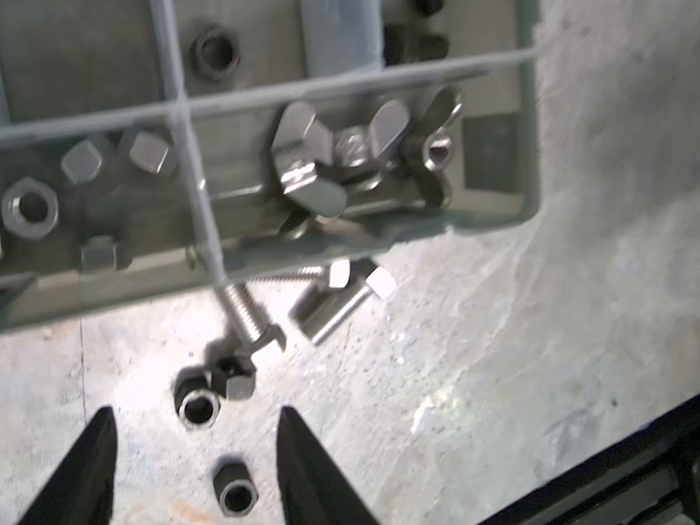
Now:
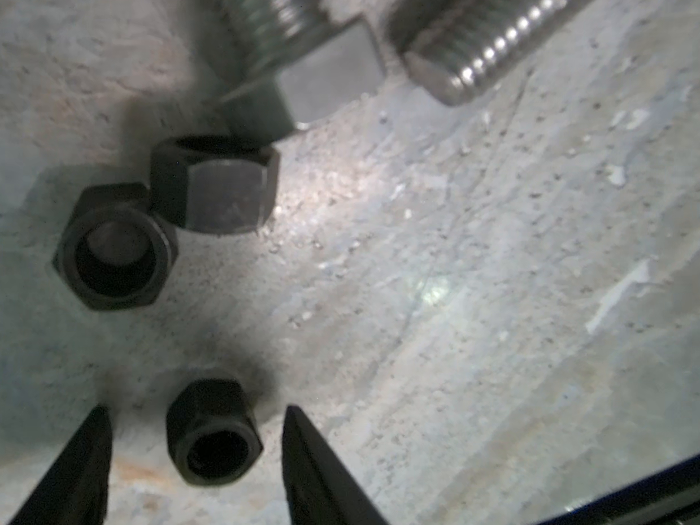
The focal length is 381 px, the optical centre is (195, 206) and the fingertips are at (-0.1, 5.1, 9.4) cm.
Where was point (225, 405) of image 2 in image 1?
[241, 475]
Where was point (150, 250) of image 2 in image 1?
[209, 404]
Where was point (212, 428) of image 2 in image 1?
[235, 484]
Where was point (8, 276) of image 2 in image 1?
[150, 416]
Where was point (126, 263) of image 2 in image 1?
[199, 409]
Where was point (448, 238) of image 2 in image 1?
[332, 390]
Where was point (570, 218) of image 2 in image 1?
[385, 379]
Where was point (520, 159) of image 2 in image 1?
[355, 356]
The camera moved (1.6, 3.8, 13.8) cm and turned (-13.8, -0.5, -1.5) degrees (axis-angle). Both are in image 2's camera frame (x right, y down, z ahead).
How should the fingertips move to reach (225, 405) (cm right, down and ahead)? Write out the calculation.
Same point in image 1: (241, 475)
Lens distortion: small, but non-square pixels can throw off triangulation
Depth by eye ≈ 8.8 cm
Right of the camera ≈ 0.7 cm
Down from the camera ≈ 4.3 cm
From the fingertips = (right, down, depth) - fingertips = (0.7, 4.3, 8.8) - (-0.1, 5.1, 9.4) = (0.8, -0.8, -0.6) cm
Between the fingers? yes
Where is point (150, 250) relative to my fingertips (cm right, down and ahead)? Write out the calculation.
Same point in image 1: (209, 404)
Lens distortion: small
Corrected for the turn = (209, 404) rotated by (13.8, 0.5, 1.5) degrees = (207, 299)
Shift in x = 207 - 150 = 57 px
Pixels from centre = 207 - 195 = 12 px
Depth = (focal length · move right - pixels from centre · move ahead) / shift = (381 · 1.6 - 12 · 13.8) / 57 = (609.6 - 165.6) / 57 = 444 / 57 = 7.8 cm
Right of the camera = (x - centre x) · depth / focal length = (150 - 195) · 7.8 / 381 = -0.9 cm
Down from the camera = (y - centre y) · depth / focal length = (250 - 206) · 7.8 / 381 = 0.9 cm
From the fingertips = (right, down, depth) - fingertips = (-0.9, 0.9, 7.8) - (-0.1, 5.1, 9.4) = (-0.8, -4.2, -1.6) cm
Between the fingers? no
